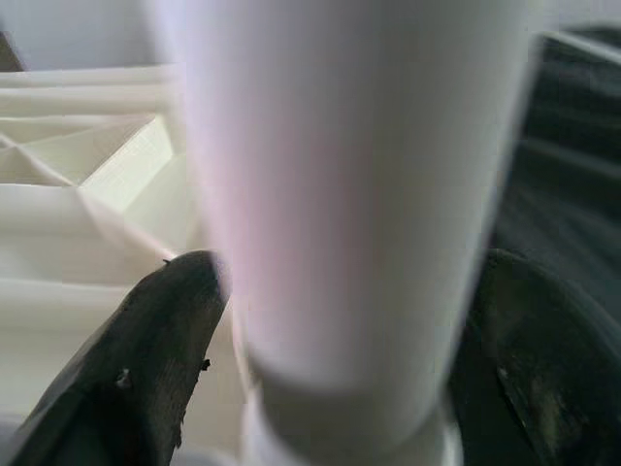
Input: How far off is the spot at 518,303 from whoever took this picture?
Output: 2.9 in
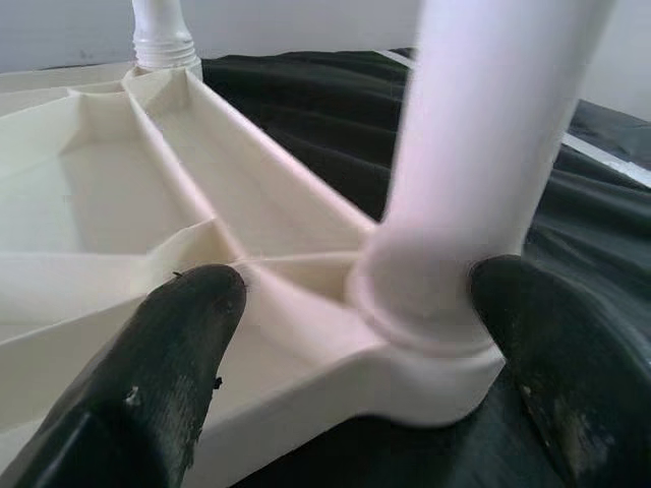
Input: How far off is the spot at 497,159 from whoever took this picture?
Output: 3.6 in
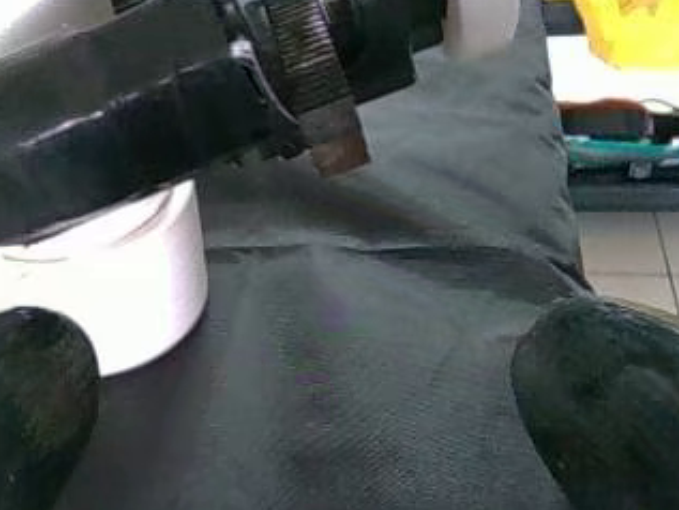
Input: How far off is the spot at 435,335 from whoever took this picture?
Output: 8.6 in
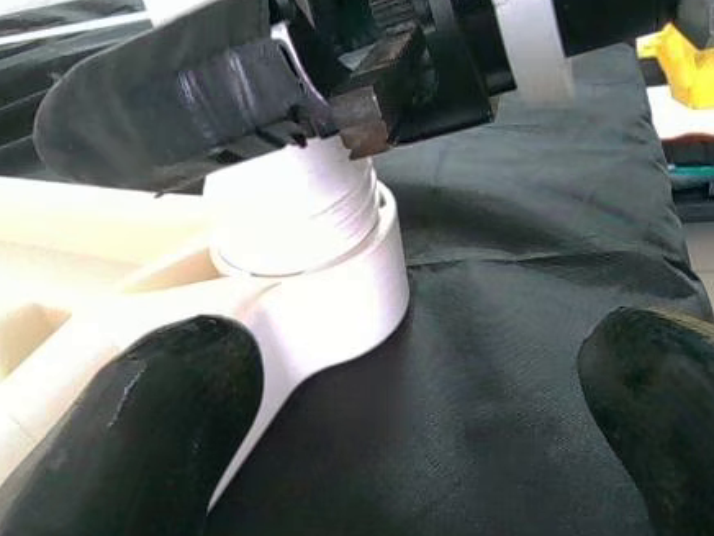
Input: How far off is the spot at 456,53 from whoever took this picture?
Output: 5.0 in
